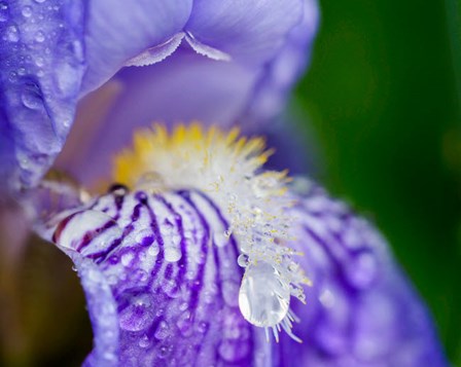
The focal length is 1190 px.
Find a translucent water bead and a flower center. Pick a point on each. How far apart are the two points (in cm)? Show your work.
Translucent water bead: at (263, 295), depth ≈ 10.1 cm
Flower center: at (237, 204), depth ≈ 10.6 cm
Offset across the image ≈ 0.8 cm
Depth offset = 10.6 - 10.1 = 0.5 cm
Straight-line distance = sqrt(offset across the image^2 + depth offset^2) = sqrt(0.8^2 + 0.5^2) = 0.9 cm
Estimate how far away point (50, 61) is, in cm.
9.8
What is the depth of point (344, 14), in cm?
14.7
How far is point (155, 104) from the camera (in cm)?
13.0
